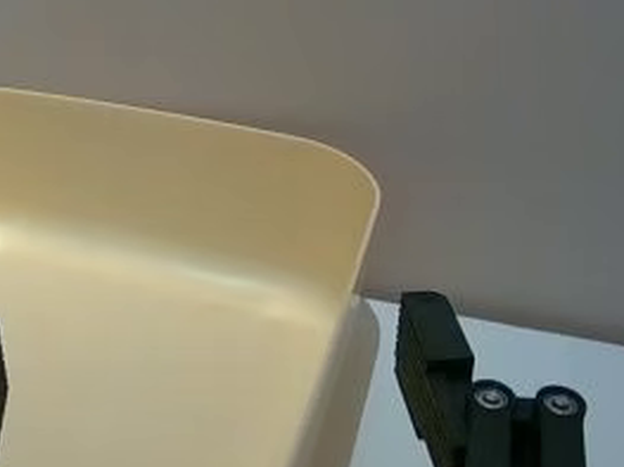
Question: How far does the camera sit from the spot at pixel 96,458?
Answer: 0.355 metres from the camera.

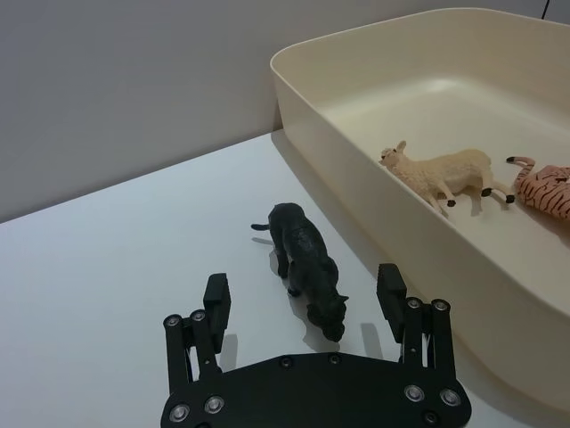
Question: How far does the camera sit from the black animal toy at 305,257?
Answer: 0.187 metres from the camera.

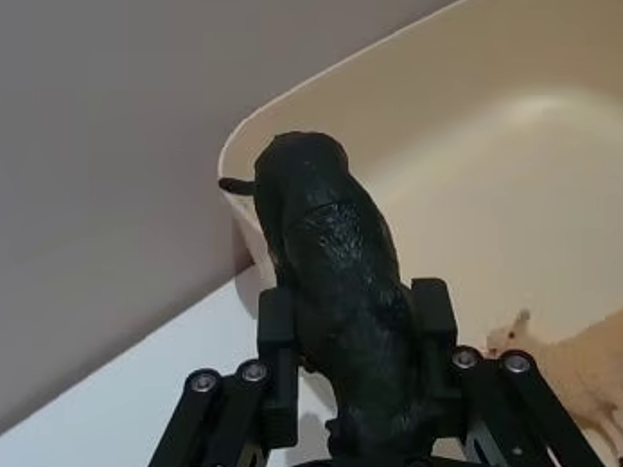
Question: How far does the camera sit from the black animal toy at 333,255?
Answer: 0.168 metres from the camera.

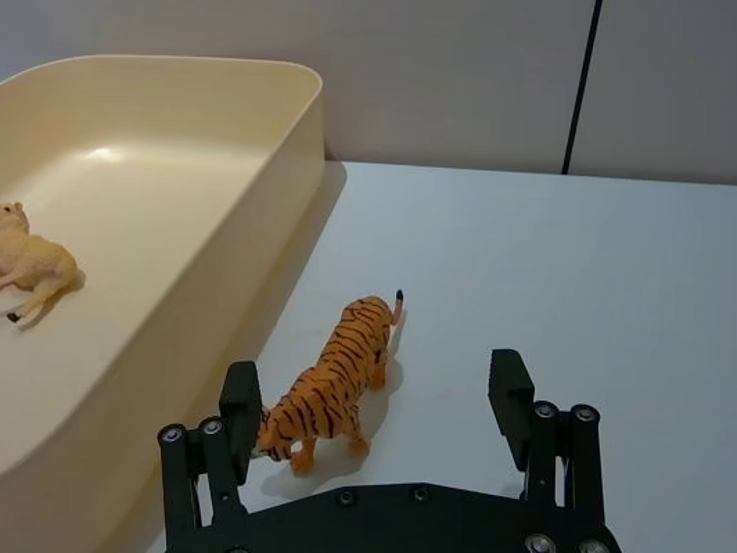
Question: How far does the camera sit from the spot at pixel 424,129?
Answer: 0.414 metres from the camera.

